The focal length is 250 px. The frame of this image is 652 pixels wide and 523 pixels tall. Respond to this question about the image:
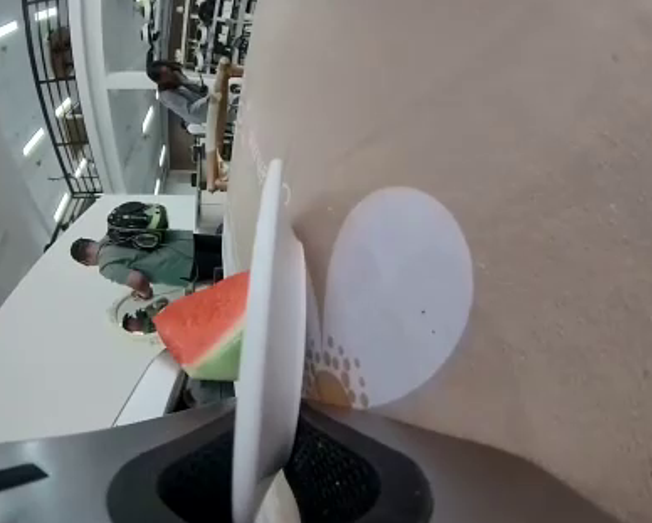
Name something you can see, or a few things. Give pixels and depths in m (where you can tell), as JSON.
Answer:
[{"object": "beige tablecloth", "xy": [577, 190]}, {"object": "green rind", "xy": [219, 362], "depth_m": 0.105}]

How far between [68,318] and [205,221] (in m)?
1.737

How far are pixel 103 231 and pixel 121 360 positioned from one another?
5.447ft

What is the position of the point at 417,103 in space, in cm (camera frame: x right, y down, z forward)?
(2.5, -4.1, 6.1)

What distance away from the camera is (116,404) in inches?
56.98

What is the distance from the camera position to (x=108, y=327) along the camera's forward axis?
178.3 cm

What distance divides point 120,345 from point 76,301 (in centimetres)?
71.7

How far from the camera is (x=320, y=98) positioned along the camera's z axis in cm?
10.7

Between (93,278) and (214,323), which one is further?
(93,278)

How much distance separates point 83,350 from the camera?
5.080 ft

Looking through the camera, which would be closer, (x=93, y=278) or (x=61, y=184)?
(x=93, y=278)

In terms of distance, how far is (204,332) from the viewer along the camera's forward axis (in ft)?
0.358

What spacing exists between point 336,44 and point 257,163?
140 mm

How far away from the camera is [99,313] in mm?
1813

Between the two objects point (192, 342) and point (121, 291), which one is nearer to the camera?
point (192, 342)

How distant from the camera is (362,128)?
3.24 inches

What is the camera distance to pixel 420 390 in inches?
2.42

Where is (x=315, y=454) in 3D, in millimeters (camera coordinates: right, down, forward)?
(-1, 68, 76)
